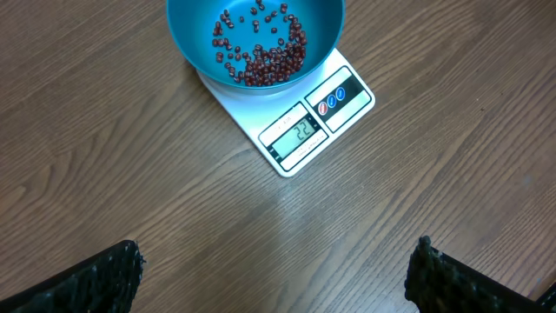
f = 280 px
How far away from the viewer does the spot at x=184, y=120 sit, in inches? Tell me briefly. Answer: The estimated depth of the spot at x=184, y=120 from the camera is 13.8 inches.
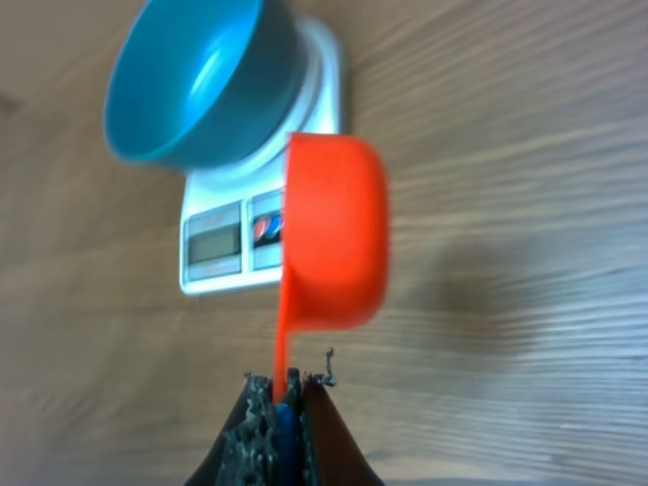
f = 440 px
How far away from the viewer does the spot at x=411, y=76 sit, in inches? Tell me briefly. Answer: The estimated depth of the spot at x=411, y=76 from the camera is 11.8 inches.
